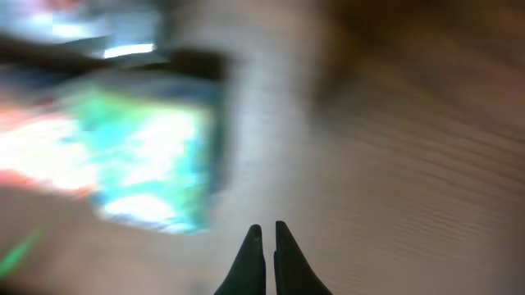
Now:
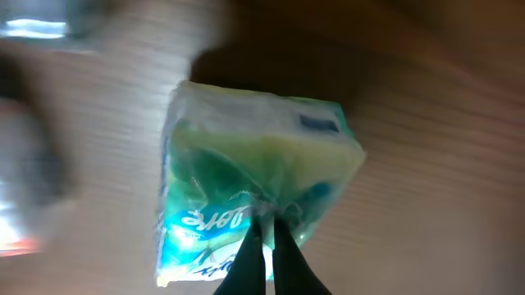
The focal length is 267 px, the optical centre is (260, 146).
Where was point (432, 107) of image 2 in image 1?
[384, 113]
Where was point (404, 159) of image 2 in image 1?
[364, 154]
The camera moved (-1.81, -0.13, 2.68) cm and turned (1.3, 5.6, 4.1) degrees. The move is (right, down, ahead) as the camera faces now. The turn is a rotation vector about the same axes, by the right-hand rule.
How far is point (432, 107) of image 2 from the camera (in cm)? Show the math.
Same point in image 1: (384, 113)
Lens distortion: small
Without the rotation = (384, 113) rotated by (-1.3, -5.6, -4.1) degrees = (351, 113)
Disparity in x = 351 - 432 = -81 px
Pixels from centre = 351 - 260 = 91 px
Depth = (focal length · move right - pixels from centre · move ahead) / disparity = (267 · (-1.81) - 91 · 2.68) / (-81) = (-483.27 - 243.88) / (-81) = -727.15 / (-81) = 9.0 cm
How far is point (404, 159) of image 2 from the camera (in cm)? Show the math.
Same point in image 1: (364, 154)
Lens distortion: small
Without the rotation = (364, 154) rotated by (-1.3, -5.6, -4.1) degrees = (336, 153)
Disparity in x = 336 - 404 = -68 px
Pixels from centre = 336 - 260 = 76 px
Depth = (focal length · move right - pixels from centre · move ahead) / disparity = (267 · (-1.81) - 76 · 2.68) / (-68) = (-483.27 - 203.68) / (-68) = -686.95 / (-68) = 10.1 cm
